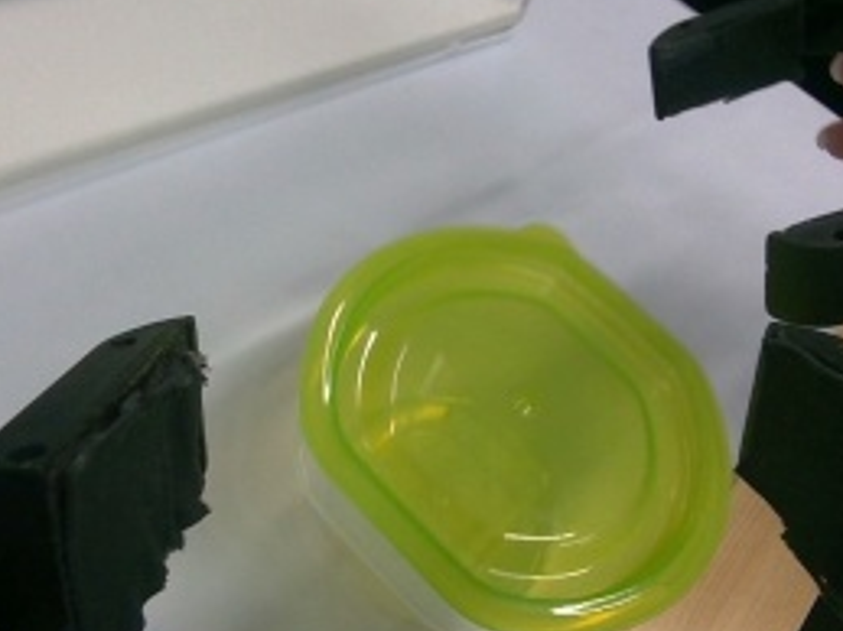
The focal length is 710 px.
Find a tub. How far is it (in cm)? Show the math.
Location: (515, 427)
Edges: (345, 276), (671, 603)
Size in the image = √((671 − 345)² + (603 − 276)²) = 462 px
Real size ≈ 10.1 cm
Distance from the camera = focal length × real size ÷ size in the image = 710 × 10.1 ÷ 462 = 15.5 cm
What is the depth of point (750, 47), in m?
0.190
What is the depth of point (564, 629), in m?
0.136
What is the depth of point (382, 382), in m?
0.159
